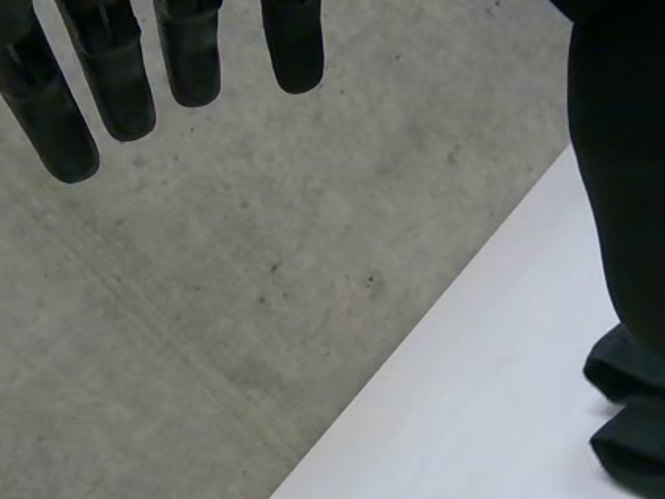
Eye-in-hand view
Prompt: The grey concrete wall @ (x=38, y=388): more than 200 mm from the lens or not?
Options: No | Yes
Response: Yes

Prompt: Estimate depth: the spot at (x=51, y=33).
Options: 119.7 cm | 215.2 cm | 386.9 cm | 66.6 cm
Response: 66.6 cm

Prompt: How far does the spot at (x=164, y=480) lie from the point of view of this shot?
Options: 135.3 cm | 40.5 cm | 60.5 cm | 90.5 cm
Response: 60.5 cm

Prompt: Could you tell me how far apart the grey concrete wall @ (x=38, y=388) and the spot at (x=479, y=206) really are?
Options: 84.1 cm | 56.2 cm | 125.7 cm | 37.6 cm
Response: 56.2 cm

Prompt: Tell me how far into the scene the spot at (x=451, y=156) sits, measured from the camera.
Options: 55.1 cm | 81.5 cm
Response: 81.5 cm

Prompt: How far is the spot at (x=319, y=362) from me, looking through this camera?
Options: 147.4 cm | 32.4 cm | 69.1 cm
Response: 69.1 cm

